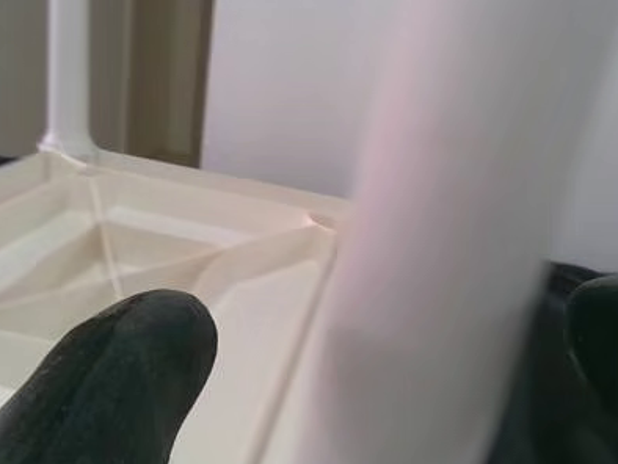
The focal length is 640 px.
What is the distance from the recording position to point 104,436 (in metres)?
0.066

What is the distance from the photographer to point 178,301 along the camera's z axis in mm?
96

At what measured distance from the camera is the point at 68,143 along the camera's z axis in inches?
22.54

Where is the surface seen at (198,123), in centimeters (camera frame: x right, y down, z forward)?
(-11.0, -10.9, 64.4)

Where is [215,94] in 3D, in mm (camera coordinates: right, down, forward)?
(-89, -131, 617)

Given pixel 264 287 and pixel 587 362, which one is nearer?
pixel 587 362

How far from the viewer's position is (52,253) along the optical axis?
45.9cm

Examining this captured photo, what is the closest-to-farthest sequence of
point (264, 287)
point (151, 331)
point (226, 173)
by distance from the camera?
point (151, 331) → point (264, 287) → point (226, 173)

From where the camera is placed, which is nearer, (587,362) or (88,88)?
(587,362)

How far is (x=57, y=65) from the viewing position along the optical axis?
21.58 inches

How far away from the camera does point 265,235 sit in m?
0.521

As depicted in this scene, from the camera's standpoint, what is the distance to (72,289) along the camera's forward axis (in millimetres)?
411

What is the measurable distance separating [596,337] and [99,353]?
0.218 feet

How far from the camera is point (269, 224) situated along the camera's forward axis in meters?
0.532

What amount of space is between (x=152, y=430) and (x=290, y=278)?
39.9 centimetres

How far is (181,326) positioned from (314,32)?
519 millimetres

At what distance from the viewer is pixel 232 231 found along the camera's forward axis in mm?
521

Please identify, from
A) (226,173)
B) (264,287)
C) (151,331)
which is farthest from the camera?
(226,173)

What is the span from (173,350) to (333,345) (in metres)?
0.026

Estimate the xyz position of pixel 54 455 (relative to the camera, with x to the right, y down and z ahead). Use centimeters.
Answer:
(-2.4, 2.1, 6.1)

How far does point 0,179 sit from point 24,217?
0.033 m

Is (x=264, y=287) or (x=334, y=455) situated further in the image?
(x=264, y=287)
